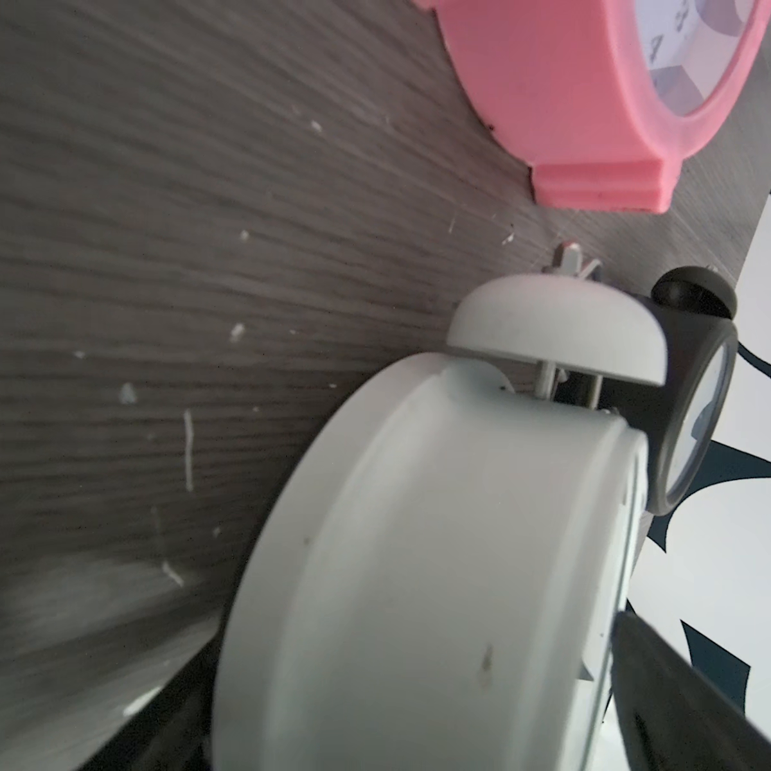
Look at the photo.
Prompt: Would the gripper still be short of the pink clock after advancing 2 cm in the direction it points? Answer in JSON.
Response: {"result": true}

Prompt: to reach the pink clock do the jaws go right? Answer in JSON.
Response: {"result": true}

